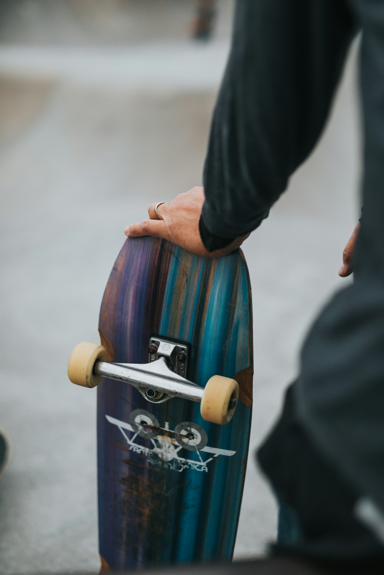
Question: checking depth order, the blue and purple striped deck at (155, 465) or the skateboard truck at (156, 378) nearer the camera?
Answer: Between the blue and purple striped deck at (155, 465) and the skateboard truck at (156, 378), the one that comes first in depth is the skateboard truck.

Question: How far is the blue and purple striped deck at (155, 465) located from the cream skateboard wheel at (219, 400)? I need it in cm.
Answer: Measured in 3D, the distance from the blue and purple striped deck at (155, 465) to the cream skateboard wheel at (219, 400) is 24.1 cm.

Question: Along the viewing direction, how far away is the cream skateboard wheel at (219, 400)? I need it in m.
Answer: In this image, the depth of the cream skateboard wheel at (219, 400) is roughly 0.838 m.

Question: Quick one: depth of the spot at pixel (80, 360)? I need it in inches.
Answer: The estimated depth of the spot at pixel (80, 360) from the camera is 35.6 in.

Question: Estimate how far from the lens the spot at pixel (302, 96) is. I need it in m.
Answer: The depth of the spot at pixel (302, 96) is 0.666 m.

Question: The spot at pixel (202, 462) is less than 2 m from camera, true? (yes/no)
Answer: Yes

